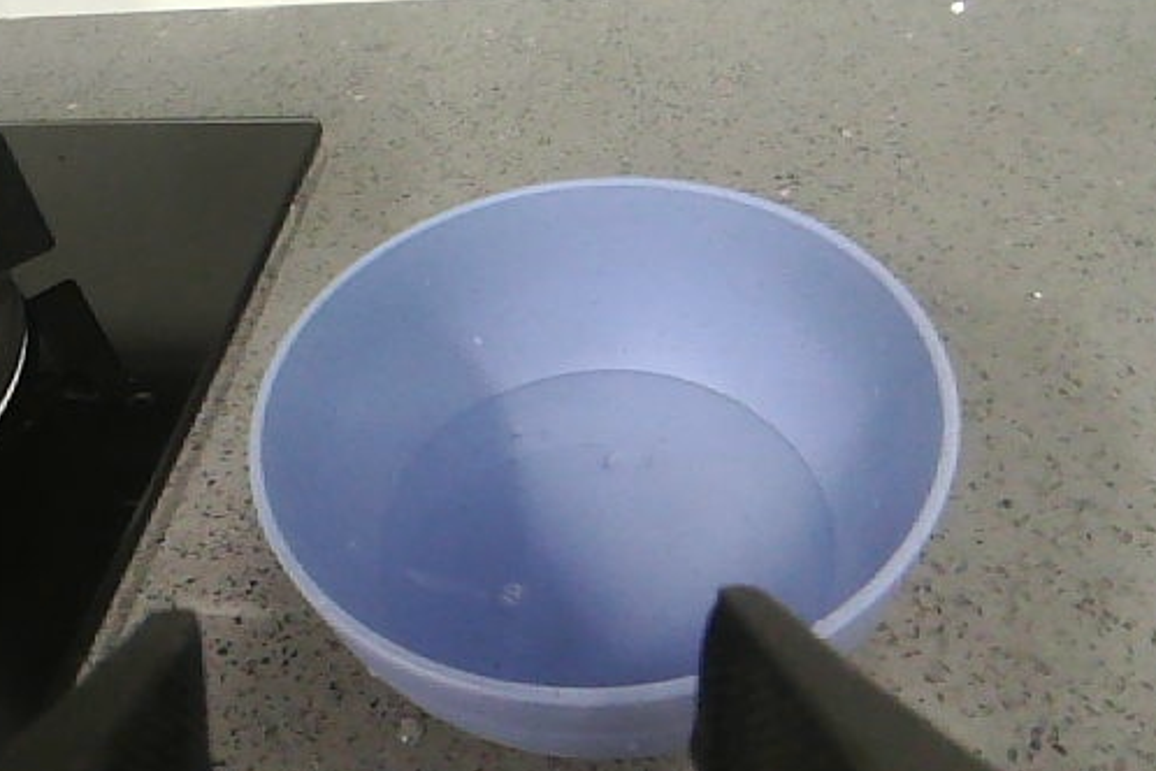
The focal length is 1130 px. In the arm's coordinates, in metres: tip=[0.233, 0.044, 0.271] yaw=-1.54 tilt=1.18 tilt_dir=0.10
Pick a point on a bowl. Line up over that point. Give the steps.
Bowl: at (604, 456)
Spot straight below the gripper: below the image
Error right in the image ≈ 0.019 m
Error up in the image ≈ 0.145 m
Image right, in the arm's axes = (cos(yaw), sin(yaw)) = (cos(-1.54), sin(-1.54)) = (0.031, -1.000)
Image up, in the arm's axes = (-sin(yaw), cos(yaw)) = (1.000, 0.031)
Move = error right × image right + error up × image up = 0.019 × (0.031, -1.000) + 0.145 × (1.000, 0.031) = (0.146, -0.015) m
New position = tip + move = (0.233, 0.044) + (0.146, -0.015) = (0.379, 0.029) m
Distance to move = √(0.146² + (-0.015)²) = 0.147 m
Lined up before moving (within 0.02 m)? 0.147 ≥ 0.02, so no
